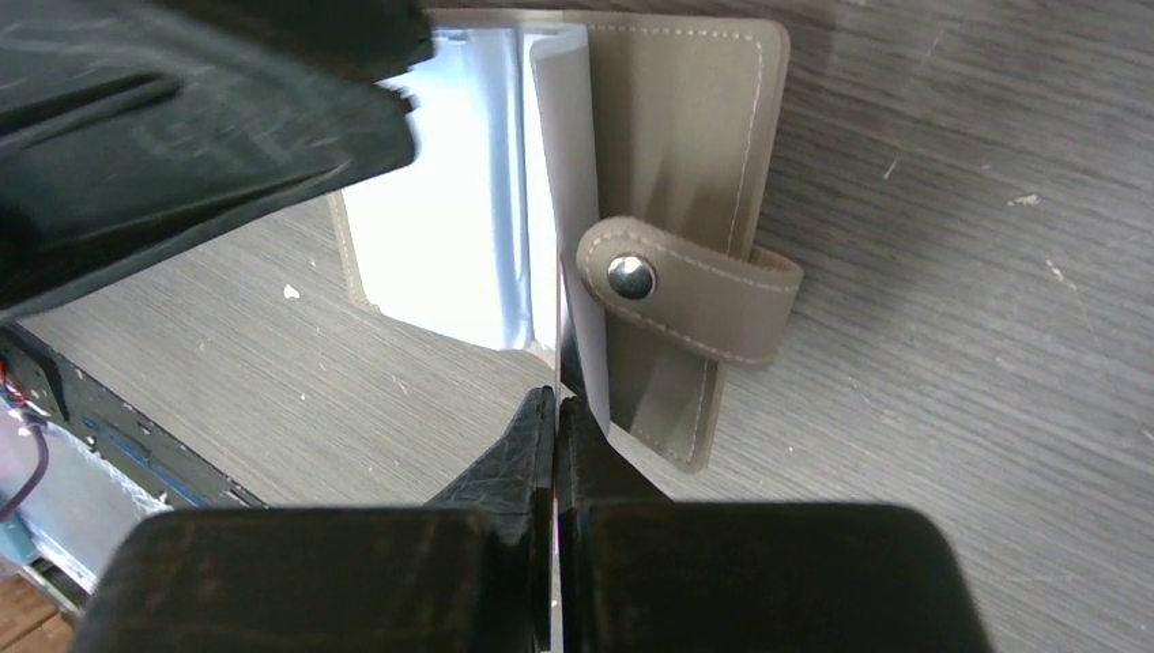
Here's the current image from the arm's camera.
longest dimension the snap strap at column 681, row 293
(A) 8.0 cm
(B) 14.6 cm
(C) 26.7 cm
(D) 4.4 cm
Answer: (D) 4.4 cm
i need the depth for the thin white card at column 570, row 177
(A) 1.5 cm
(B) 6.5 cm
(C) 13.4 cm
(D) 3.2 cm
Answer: (C) 13.4 cm
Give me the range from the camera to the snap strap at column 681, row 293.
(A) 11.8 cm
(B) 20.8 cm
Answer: (A) 11.8 cm
